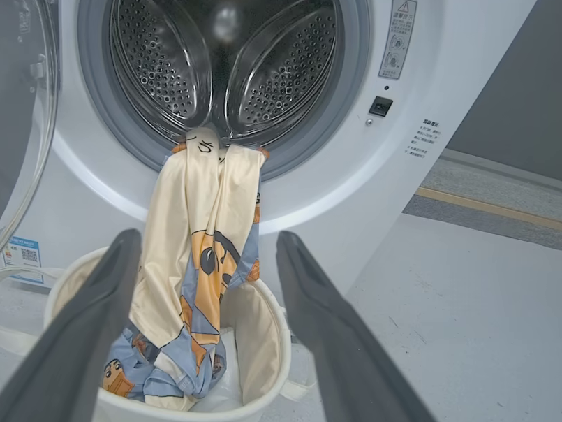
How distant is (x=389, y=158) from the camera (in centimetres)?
46.6

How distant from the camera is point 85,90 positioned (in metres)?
0.38

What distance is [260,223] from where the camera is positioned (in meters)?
0.53

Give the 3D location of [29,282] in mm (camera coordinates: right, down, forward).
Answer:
(-466, 136, 569)

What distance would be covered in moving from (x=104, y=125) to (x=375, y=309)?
28.33 inches

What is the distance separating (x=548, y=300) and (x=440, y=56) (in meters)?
1.05

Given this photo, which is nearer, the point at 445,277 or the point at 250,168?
the point at 250,168

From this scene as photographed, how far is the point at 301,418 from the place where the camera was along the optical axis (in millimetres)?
601

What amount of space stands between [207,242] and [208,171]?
3.82 inches

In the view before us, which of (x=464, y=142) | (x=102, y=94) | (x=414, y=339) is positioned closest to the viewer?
(x=102, y=94)

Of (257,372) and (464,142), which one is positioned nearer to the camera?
(257,372)

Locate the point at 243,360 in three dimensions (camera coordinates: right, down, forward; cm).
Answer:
(-5.6, 22.6, 51.7)

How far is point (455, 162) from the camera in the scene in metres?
1.43

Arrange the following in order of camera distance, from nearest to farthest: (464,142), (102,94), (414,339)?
1. (102,94)
2. (414,339)
3. (464,142)

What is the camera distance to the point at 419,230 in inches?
47.57

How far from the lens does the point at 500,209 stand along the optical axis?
1.41 m

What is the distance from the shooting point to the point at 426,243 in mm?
1160

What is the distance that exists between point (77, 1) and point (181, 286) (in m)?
0.37

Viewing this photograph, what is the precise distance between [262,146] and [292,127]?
0.159 ft

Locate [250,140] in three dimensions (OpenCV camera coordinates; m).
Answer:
(-0.043, -0.099, 0.476)

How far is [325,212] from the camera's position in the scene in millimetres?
512

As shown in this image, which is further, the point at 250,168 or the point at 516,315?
the point at 516,315

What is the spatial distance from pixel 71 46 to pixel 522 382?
1076 millimetres
